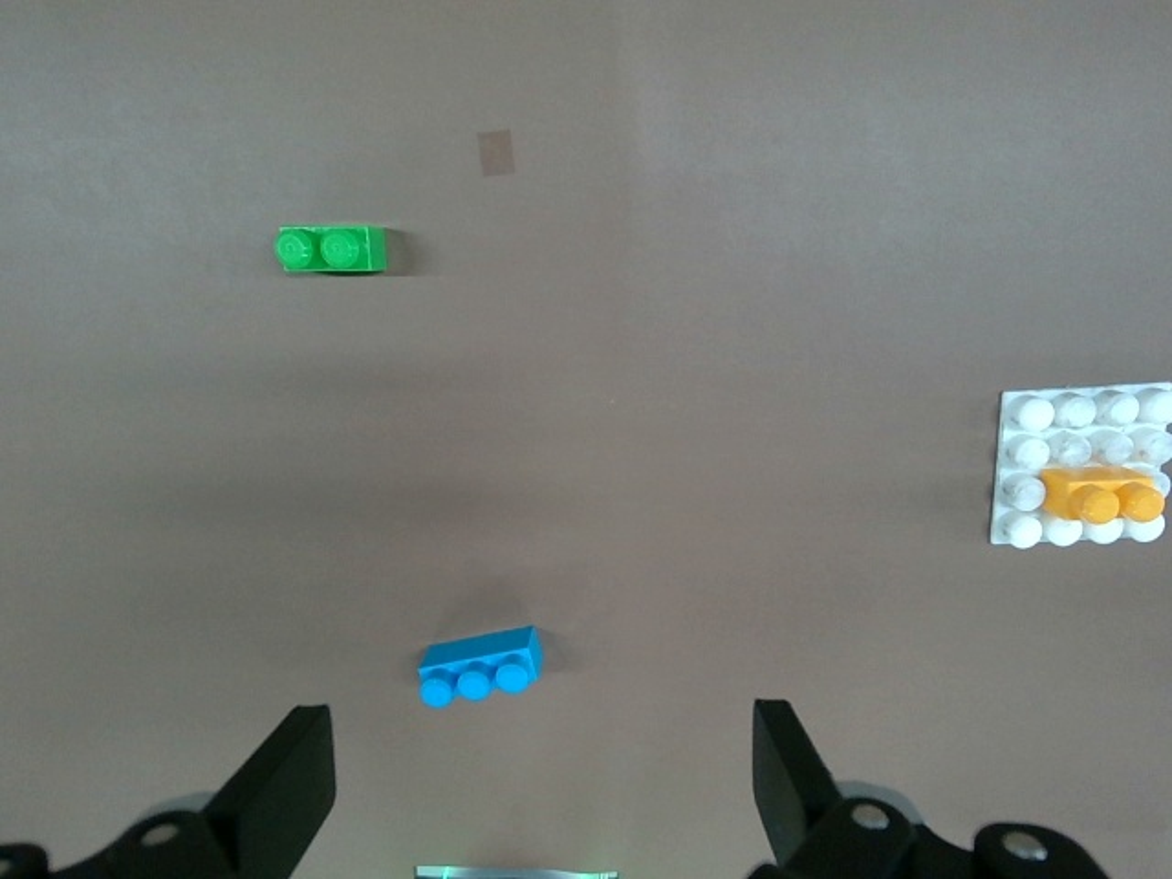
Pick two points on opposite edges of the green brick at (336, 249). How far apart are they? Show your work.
True size ≈ 7.4 cm
Edges: (275, 249), (385, 249)
Size in pixels = 385 - 275 = 110 px
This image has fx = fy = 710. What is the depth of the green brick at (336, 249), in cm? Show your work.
Distance = focal length × true size / size in pixels = 710 × 7.4 / 110 = 47.8 cm
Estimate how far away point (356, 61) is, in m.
0.50
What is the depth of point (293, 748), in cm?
13.1
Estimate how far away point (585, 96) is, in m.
0.50
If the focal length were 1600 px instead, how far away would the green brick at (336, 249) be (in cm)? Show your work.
Distance = focal length × true size / size in pixels = 1600 × 7.4 / 110 = 107.6 cm
